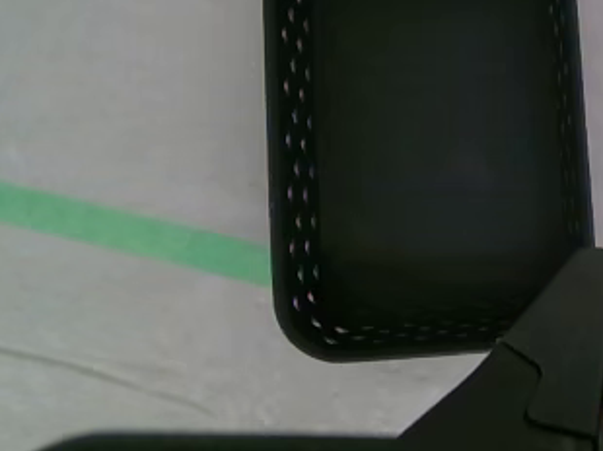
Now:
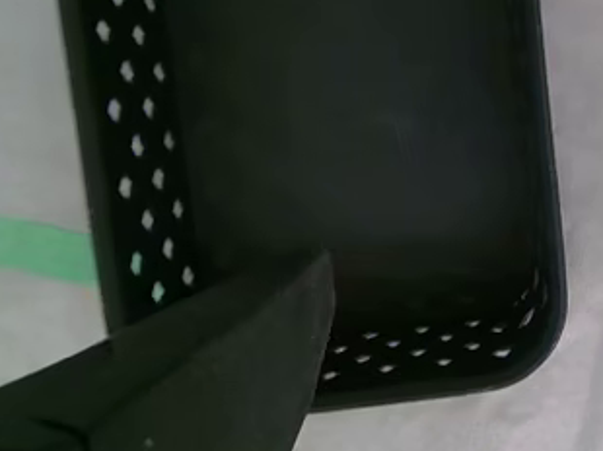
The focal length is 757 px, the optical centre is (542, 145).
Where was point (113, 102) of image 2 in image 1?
[288, 135]
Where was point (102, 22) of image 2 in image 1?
[286, 82]
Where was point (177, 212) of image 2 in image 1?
[313, 223]
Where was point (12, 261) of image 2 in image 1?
[185, 258]
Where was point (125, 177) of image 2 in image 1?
[290, 188]
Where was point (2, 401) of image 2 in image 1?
on the gripper
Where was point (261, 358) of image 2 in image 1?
on the gripper
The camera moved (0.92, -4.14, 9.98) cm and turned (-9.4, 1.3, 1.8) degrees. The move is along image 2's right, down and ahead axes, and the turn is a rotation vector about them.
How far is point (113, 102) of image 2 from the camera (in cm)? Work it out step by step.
Same point in image 1: (288, 135)
Lens distortion: small
Without the rotation = (288, 135) rotated by (9.4, -1.3, -1.8) degrees = (263, 17)
Disparity in x = 263 − 113 = 150 px
Pixels from centre = 263 − 542 = -279 px
Depth = (focal length × move right − pixels from centre × move ahead) ÷ disparity = (757 × 0.92 − (-279) × 9.98) ÷ 150 = (696.44 − (-2784.42)) ÷ 150 = 3480.86 ÷ 150 = 23.2 cm
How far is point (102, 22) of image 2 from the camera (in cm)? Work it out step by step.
Same point in image 1: (286, 82)
Lens distortion: small
Without the rotation = (286, 82) rotated by (9.4, -1.3, -1.8) degrees = (256, -38)
Disparity in x = 256 − 102 = 154 px
Pixels from centre = 256 − 542 = -286 px
Depth = (focal length × move right − pixels from centre × move ahead) ÷ disparity = (757 × 0.92 − (-286) × 9.98) ÷ 154 = (696.44 − (-2854.28)) ÷ 154 = 3550.72 ÷ 154 = 23.1 cm
